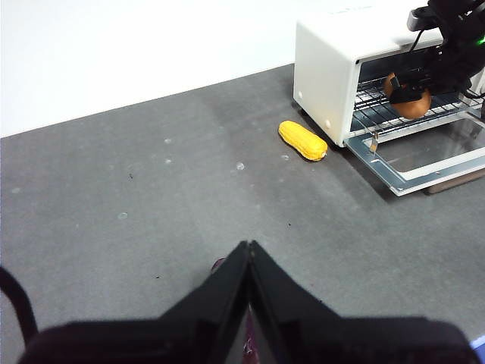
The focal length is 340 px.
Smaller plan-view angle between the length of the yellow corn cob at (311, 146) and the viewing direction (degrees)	28
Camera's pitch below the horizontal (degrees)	43
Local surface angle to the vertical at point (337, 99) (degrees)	1
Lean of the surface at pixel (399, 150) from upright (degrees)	89
